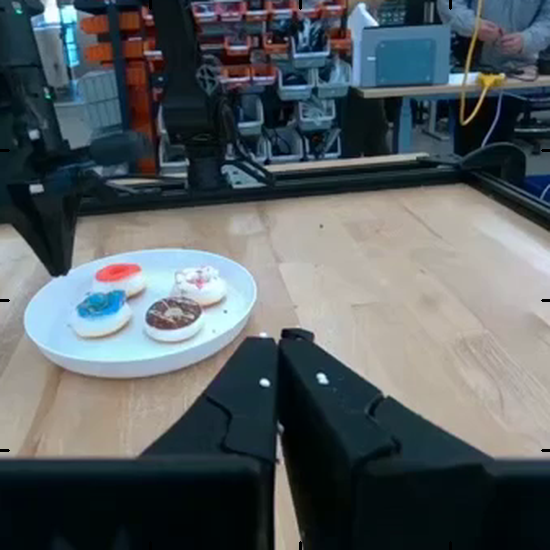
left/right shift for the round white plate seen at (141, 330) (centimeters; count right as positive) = -7.9
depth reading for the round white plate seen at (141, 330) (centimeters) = 43.8
